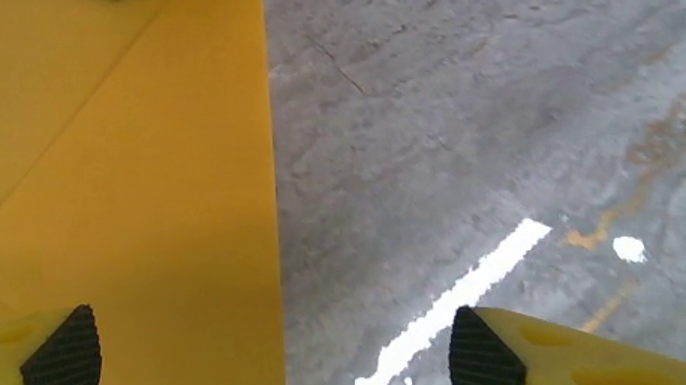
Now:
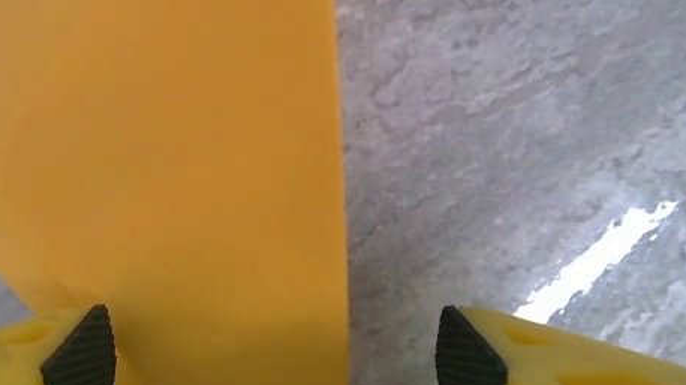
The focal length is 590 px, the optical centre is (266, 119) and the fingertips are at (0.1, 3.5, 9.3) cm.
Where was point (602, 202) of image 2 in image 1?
[463, 249]
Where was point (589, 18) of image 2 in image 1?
[456, 105]
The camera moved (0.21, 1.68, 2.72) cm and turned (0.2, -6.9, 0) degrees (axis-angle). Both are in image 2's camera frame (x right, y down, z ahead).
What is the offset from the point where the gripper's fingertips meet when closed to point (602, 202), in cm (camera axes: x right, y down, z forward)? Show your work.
In image 1: (463, 249)
Lens distortion: small
Corrected for the turn = (463, 249) rotated by (-0.2, 6.9, 0) degrees = (546, 258)
Shift in x = 546 - 602 = -56 px
Pixels from centre = 546 - 266 = 280 px
Depth = (focal length * move right - pixels from centre * move ahead) / shift = (590 * 0.21 - 280 * 2.72) / (-56) = (123.9 - 761.6) / (-56) = -637.7 / (-56) = 11.4 cm
Right of the camera = (x - centre x) * depth / focal length = (602 - 266) * 11.4 / 590 = 6.5 cm
Down from the camera = (y - centre y) * depth / focal length = (202 - 119) * 11.4 / 590 = 1.6 cm
Offset = (right, down, depth) - fingertips = (6.5, 1.6, 11.4) - (0.1, 3.5, 9.3) = (6.4, -1.9, 2.1) cm
Between the fingers? no
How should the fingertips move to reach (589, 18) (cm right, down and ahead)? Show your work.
In image 1: (456, 105)
Lens distortion: small
Corrected for the turn = (456, 105) rotated by (-0.2, 6.9, 0) degrees = (538, 106)
Shift in y = 106 - 18 = 88 px
Pixels from centre = 106 - 119 = -13 px
Depth = (focal length * move down - pixels from centre * move ahead) / shift = (590 * 1.68 - (-13) * 2.72) / 88 = (991.2 - (-35.36)) / 88 = 1026.56 / 88 = 11.7 cm
Right of the camera = (x - centre x) * depth / focal length = (589 - 266) * 11.7 / 590 = 6.4 cm
Down from the camera = (y - centre y) * depth / focal length = (18 - 119) * 11.7 / 590 = -2.0 cm
Offset = (right, down, depth) - fingertips = (6.4, -2.0, 11.7) - (0.1, 3.5, 9.3) = (6.3, -5.5, 2.4) cm
Between the fingers? no
